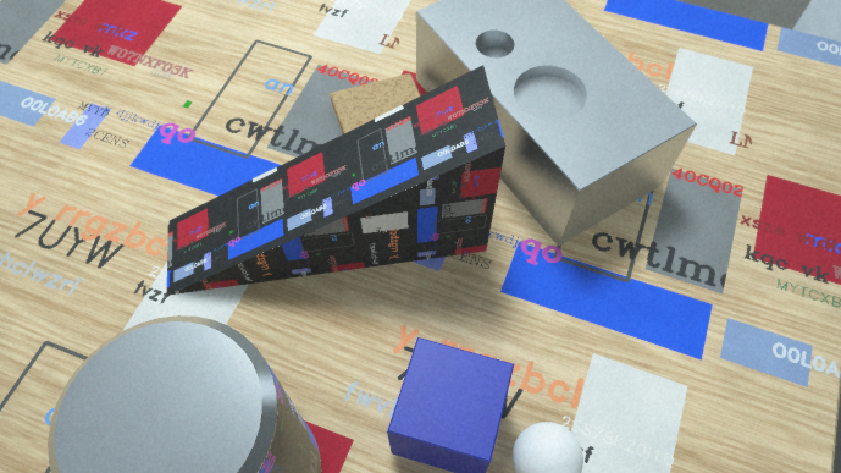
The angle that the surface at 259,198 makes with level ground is 27 deg.
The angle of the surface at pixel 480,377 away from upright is 90 deg.
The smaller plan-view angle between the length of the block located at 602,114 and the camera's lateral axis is 57 deg.
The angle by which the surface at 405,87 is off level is 0 deg.
